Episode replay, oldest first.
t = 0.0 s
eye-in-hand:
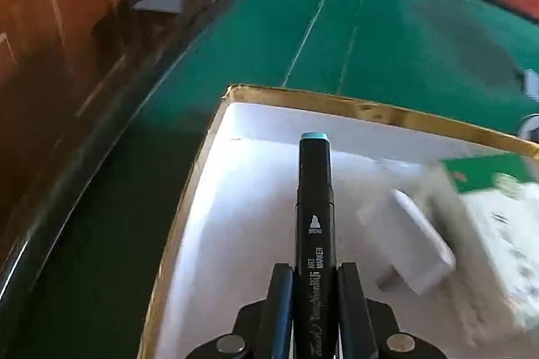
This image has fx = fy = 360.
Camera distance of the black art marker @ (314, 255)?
119 millimeters
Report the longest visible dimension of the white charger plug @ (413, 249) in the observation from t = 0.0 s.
50 millimeters
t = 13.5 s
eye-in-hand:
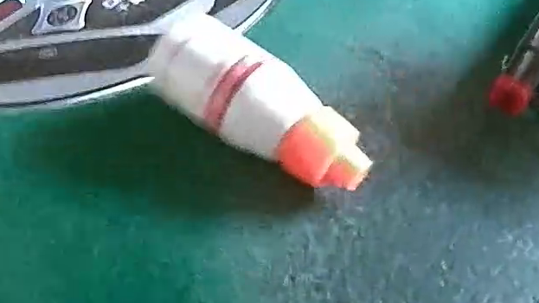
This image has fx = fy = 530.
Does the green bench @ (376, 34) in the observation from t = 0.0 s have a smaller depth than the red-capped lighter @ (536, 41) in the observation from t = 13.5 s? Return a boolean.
False
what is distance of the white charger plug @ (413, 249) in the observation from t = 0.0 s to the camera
161 millimeters
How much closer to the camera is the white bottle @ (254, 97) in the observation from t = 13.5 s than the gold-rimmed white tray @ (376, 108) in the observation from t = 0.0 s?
72 millimeters
